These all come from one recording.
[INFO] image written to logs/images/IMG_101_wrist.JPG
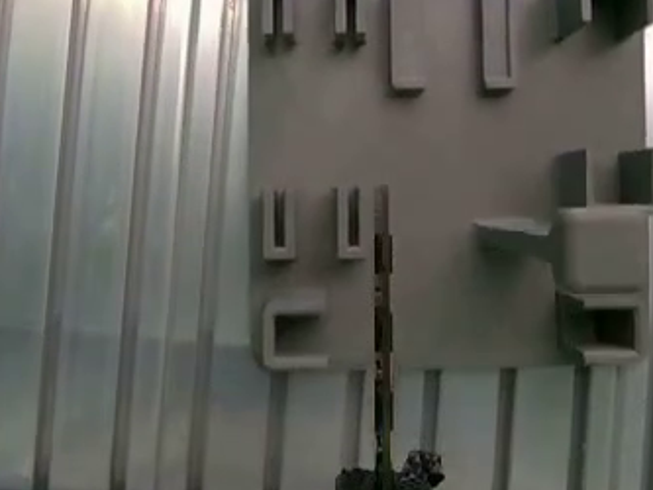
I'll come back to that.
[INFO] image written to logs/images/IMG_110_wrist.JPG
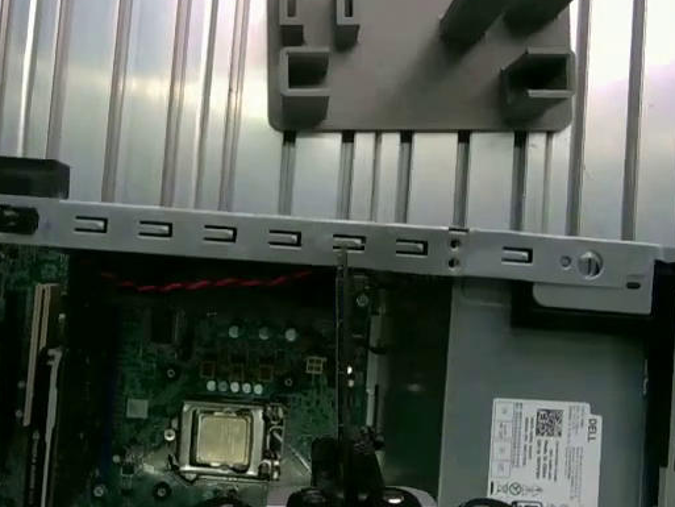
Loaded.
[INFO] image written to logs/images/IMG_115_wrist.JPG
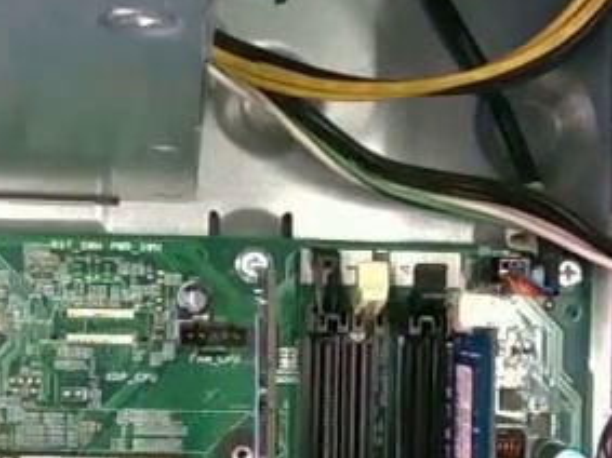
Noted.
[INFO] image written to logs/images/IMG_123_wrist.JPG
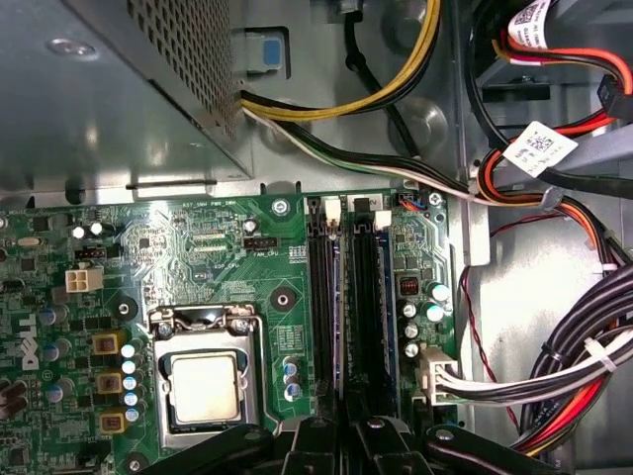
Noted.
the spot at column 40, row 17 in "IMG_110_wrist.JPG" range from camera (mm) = 338
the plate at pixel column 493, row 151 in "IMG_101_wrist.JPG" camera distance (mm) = 400
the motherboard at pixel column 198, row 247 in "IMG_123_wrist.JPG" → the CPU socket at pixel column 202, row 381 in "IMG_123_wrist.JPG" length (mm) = 62
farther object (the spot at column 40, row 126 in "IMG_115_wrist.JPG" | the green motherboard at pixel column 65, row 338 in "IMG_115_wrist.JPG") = green motherboard at pixel column 65, row 338 in "IMG_115_wrist.JPG"
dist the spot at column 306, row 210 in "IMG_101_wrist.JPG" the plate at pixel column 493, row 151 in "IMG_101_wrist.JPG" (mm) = 101
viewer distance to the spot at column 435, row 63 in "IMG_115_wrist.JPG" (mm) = 217
